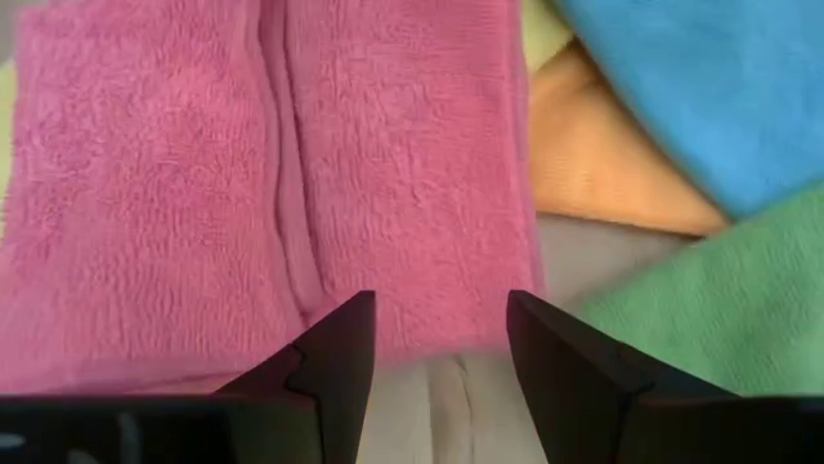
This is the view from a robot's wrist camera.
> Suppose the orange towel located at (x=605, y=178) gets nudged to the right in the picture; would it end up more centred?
no
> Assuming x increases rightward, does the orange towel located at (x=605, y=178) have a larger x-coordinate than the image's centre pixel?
yes
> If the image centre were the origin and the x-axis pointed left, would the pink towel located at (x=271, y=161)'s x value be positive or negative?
positive
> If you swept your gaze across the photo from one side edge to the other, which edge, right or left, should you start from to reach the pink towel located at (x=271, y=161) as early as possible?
left
